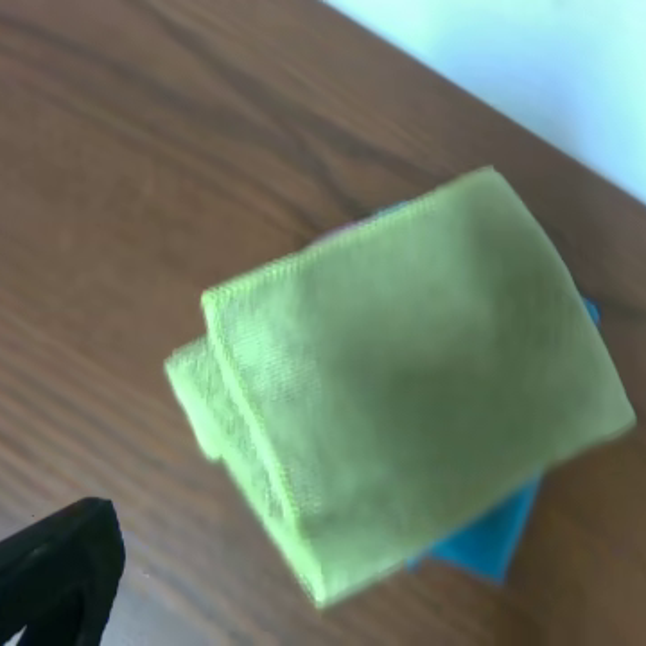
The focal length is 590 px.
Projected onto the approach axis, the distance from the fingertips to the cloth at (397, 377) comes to 4.4 inches.
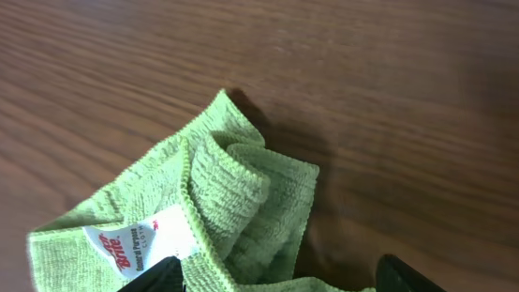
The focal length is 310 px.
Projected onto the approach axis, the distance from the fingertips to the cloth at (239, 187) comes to 1.3 inches.
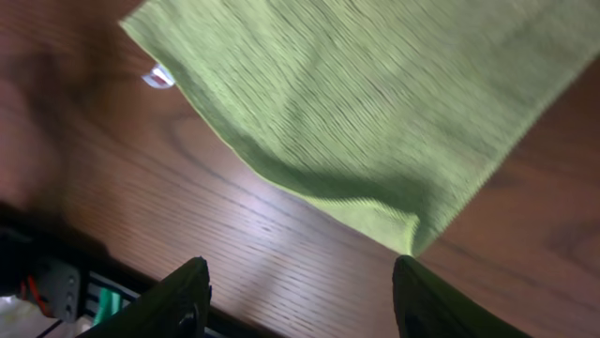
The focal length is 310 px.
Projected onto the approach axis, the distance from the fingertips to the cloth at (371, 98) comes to 6.4 inches.
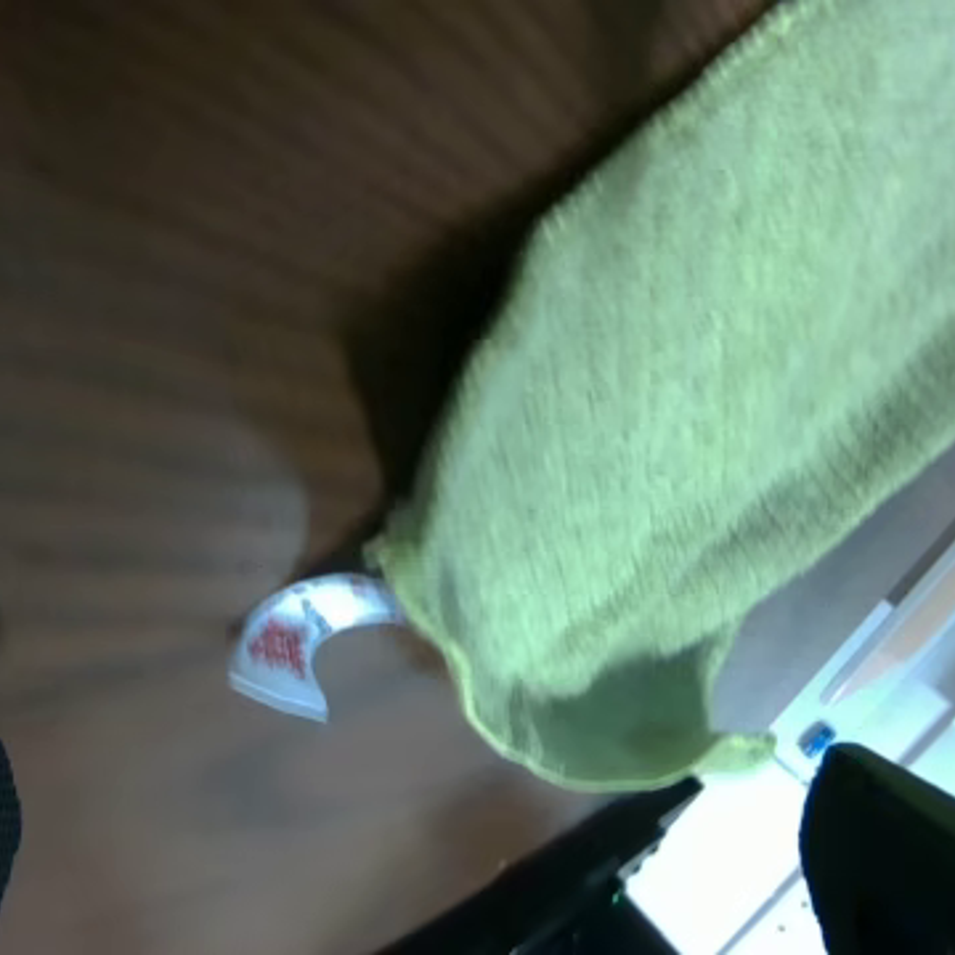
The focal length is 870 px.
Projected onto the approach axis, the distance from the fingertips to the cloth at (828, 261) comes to 4.7 inches.
